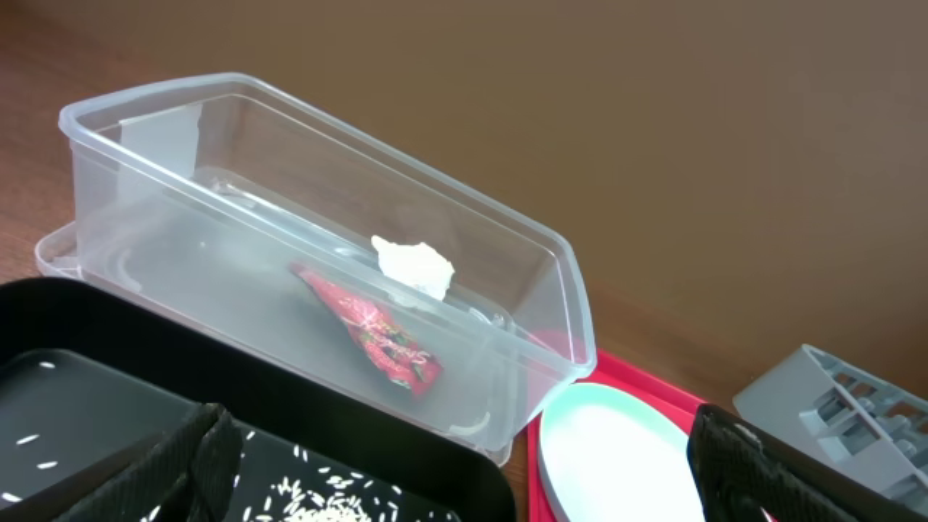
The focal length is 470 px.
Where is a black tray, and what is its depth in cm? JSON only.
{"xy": [152, 367], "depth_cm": 24.4}
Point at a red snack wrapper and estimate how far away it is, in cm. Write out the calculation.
Location: (411, 367)
Edge pixels: (308, 268), (430, 386)
Apparent size = √((430 − 308)² + (386 − 268)²) = 170 px
Actual size ≈ 9.9 cm
Depth = focal length × actual size ÷ apparent size = 470 × 9.9 ÷ 170 = 27.4 cm
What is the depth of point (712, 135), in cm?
56.1
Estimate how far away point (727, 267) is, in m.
0.64
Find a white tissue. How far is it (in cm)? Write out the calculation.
Location: (413, 266)
Edge pixels: (373, 244), (450, 280)
Apparent size = √((450 − 373)² + (280 − 244)²) = 85 px
Actual size ≈ 6.8 cm
Depth = focal length × actual size ÷ apparent size = 470 × 6.8 ÷ 85 = 37.6 cm
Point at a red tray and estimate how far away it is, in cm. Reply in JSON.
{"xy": [616, 374], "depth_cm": 46.6}
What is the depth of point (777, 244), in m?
0.62
